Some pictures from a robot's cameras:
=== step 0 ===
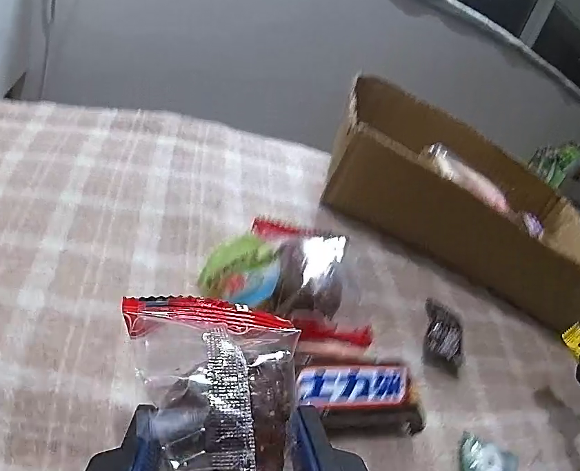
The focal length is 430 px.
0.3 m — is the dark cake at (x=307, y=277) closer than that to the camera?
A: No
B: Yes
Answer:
B
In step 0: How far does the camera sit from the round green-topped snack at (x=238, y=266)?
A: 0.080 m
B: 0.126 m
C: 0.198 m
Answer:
C
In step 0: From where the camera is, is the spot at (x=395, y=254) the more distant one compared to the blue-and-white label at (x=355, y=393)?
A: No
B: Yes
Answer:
B
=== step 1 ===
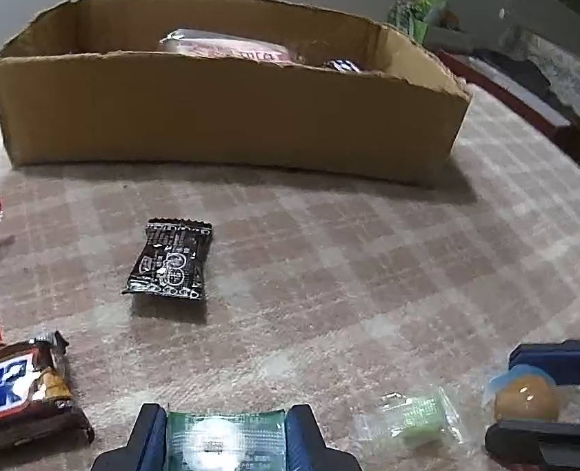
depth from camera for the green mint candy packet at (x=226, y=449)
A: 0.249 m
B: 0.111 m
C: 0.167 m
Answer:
B
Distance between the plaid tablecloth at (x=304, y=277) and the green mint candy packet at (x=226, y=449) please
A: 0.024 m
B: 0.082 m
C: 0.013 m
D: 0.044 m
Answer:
B
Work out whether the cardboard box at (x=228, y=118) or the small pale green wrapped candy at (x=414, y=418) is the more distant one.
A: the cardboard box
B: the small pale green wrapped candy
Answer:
A
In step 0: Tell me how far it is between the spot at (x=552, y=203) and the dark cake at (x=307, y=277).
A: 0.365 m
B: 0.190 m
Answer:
A
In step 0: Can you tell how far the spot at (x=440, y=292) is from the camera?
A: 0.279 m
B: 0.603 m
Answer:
A
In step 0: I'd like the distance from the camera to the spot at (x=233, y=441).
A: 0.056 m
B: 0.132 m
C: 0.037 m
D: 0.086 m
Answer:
D
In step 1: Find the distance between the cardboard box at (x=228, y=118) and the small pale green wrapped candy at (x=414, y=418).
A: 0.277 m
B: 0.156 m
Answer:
B
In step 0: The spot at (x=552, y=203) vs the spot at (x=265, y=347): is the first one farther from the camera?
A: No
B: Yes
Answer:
B
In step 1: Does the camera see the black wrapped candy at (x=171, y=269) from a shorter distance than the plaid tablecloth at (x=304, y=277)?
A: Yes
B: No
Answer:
A
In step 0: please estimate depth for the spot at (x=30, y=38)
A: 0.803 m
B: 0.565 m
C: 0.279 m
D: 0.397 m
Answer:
B
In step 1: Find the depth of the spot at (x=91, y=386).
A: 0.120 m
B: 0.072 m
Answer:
A
